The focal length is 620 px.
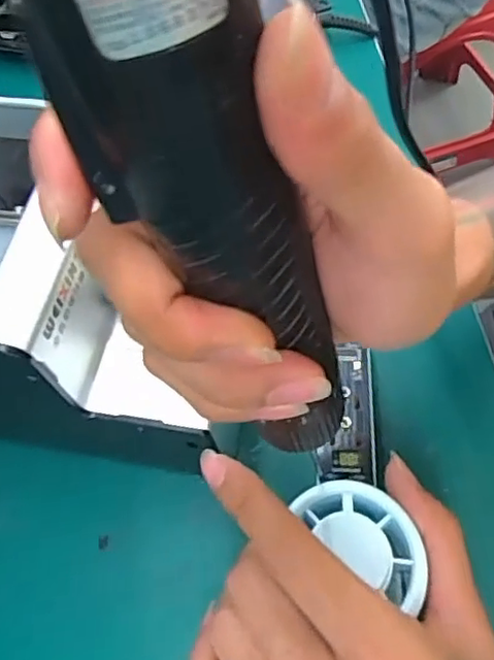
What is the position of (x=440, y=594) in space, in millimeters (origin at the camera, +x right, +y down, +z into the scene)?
(70, 92, 249)

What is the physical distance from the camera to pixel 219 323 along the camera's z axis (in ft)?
0.48

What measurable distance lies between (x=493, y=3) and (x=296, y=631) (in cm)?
96.4

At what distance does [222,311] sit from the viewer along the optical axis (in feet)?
0.49

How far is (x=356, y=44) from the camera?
0.46 m

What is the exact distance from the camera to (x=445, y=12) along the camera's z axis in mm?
794

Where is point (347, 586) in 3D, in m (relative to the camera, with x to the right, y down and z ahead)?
(0.033, 0.082, 0.227)

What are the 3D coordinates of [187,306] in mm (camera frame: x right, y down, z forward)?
(-14, -7, 147)

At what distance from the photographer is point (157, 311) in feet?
0.48

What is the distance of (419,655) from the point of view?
0.715 ft

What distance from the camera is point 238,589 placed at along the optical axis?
9.86 inches

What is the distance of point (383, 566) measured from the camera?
0.25 meters

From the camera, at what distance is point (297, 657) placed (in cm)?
22.7
